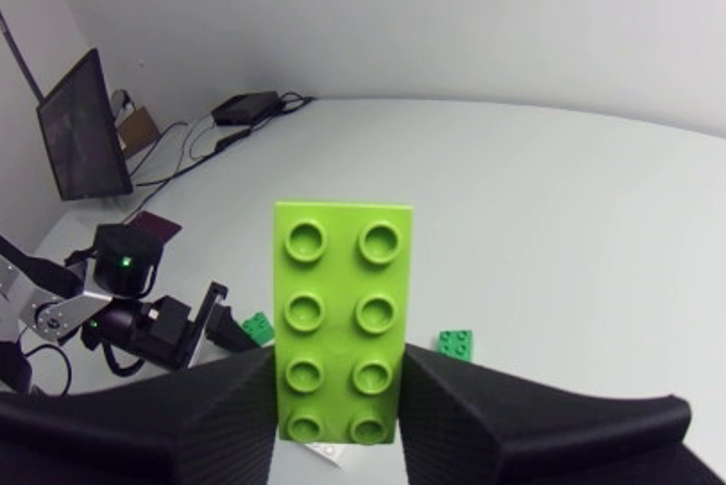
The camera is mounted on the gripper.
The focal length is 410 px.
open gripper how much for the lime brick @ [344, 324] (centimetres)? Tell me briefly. The lime brick @ [344, 324] measures 3.2 cm across.
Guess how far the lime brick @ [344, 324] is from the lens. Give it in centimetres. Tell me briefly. Measured from the camera, the lime brick @ [344, 324] is 9.7 cm away.
